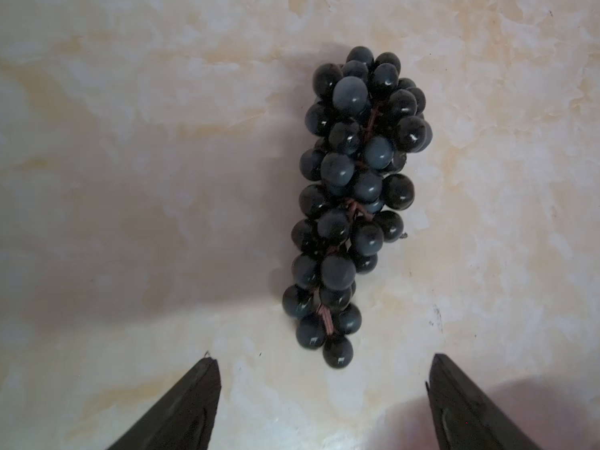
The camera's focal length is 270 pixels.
- Along the viewing direction, how far away is the surface at (564,73), in cm? Tell me briefly.
- Roughly 22.8 cm.
- What's the spatial distance between the surface at (564,73) and the surface at (505,392), in cm? Tell me briefly.
- 26.6 cm
- When you look at this picture and think about how far things are from the camera, which would you say is nearer, the surface at (51,81) or the surface at (473,134)? Tell me briefly.
- The nearer one is the surface at (51,81).
- Estimate the distance between the camera and the surface at (102,67). Answer in cm. Tell me briefly.
- It's about 17.5 cm away.
- For my depth test, please say which of the surface at (505,392) and the surface at (135,411) is the farther object. Tell me briefly.
- The surface at (505,392).
- From this vantage point, how far off is the surface at (103,130), in cm? Tell me briefly.
- I'd say 17.0 cm.
